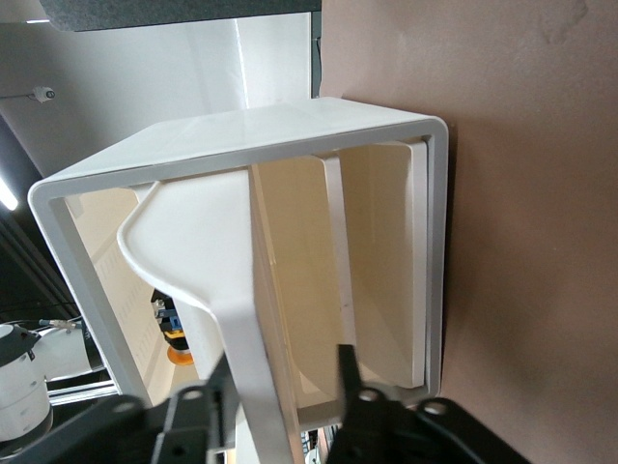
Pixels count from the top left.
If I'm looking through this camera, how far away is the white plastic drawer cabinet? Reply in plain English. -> Roughly 30.8 centimetres.
